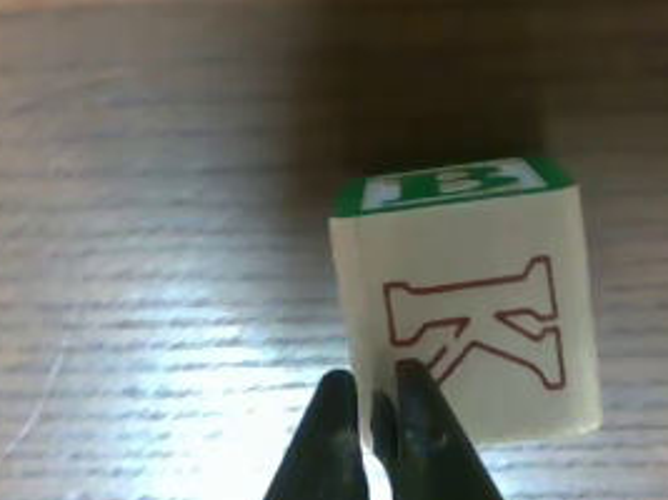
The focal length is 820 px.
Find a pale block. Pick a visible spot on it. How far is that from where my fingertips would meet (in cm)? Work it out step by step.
Where the fingertips would meet: at (353, 441), depth ≈ 9.5 cm
Pale block: at (459, 236), depth ≈ 10.5 cm
Ahead = object depth − fingertip depth = 10.5 − 9.5 = 1.0 cm
Right of the fingertips ≈ 1.4 cm
Down from the fingertips ≈ -2.3 cm
Distance = √(ahead² + right² + down²) = √(1.0² + 1.4² + (-2.3)²) = 2.9 cm
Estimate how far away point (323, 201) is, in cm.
12.7
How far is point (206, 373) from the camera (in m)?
0.131
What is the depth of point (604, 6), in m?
0.121
